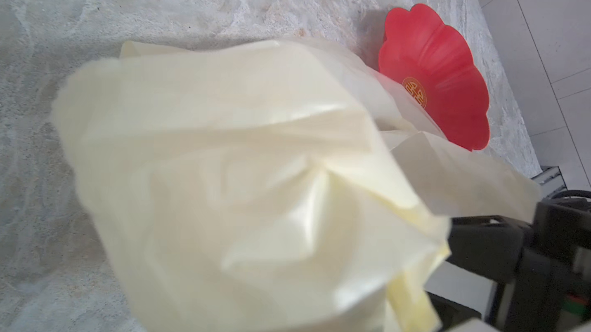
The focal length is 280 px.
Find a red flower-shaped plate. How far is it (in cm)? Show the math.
Position in the image: (434, 81)
Endpoints: (385, 18), (488, 120)
Size in pixels = √((488 - 385)² + (120 - 18)²) = 145 px
Real size ≈ 24.9 cm
Depth = focal length × real size / size in pixels = 280 × 24.9 / 145 = 48.1 cm
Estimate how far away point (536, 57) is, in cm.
64.9
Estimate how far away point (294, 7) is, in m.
0.393
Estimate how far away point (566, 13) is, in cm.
59.7
